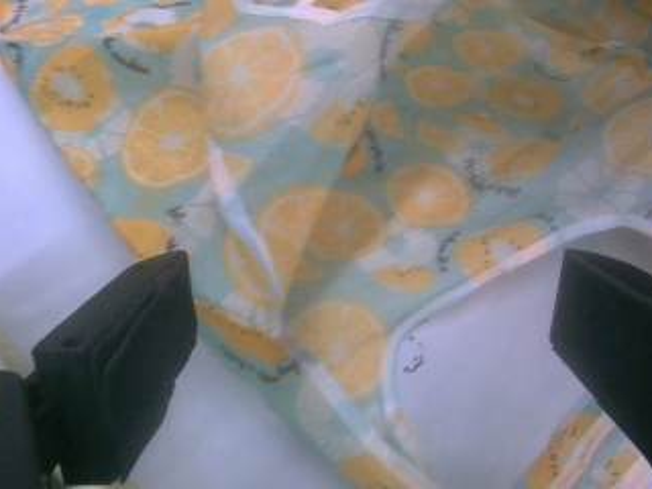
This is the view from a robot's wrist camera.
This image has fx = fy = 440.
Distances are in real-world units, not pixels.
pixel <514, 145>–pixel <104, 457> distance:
27 cm
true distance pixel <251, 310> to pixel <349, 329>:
8 cm
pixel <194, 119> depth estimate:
20 cm
